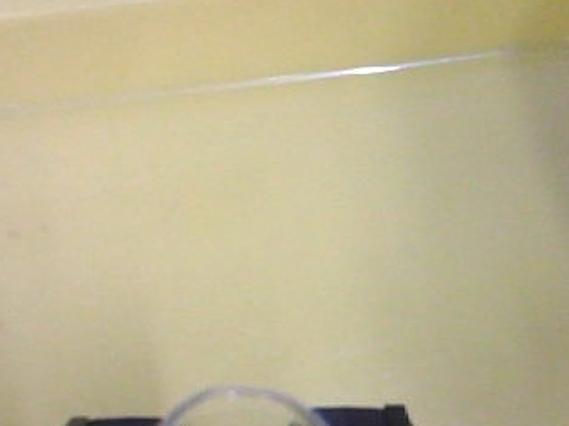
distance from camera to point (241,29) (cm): 22.6
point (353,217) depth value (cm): 23.4
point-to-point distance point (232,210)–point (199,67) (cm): 3.8
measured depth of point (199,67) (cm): 23.2
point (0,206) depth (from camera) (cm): 22.5
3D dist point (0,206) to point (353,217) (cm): 9.1
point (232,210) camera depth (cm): 23.1
